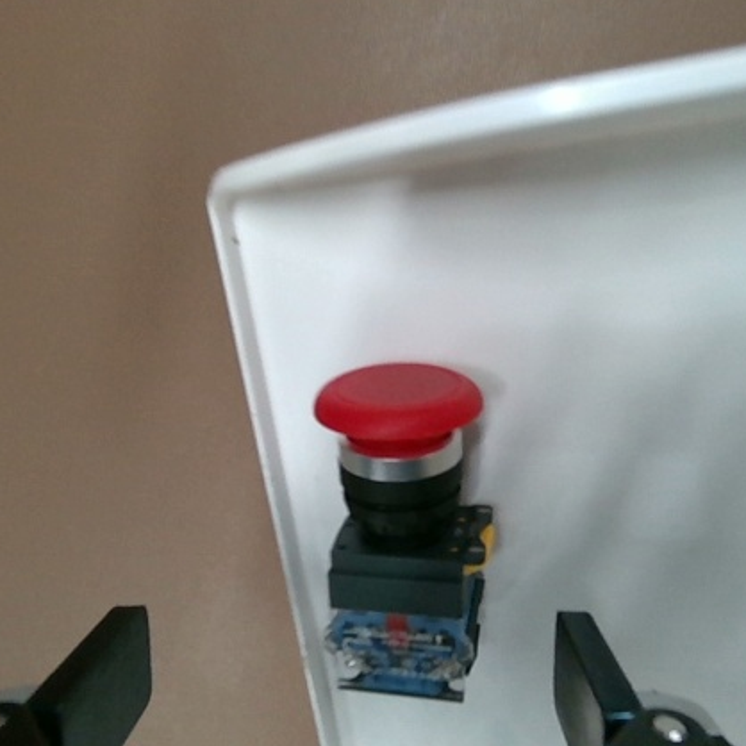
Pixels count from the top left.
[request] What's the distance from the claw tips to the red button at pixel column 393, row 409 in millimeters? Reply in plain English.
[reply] I'd put it at 53mm.
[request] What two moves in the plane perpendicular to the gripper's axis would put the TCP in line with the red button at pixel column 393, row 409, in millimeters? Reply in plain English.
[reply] The gripper should go 8mm right and 51mm up.
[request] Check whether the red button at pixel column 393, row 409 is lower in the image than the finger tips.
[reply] No.
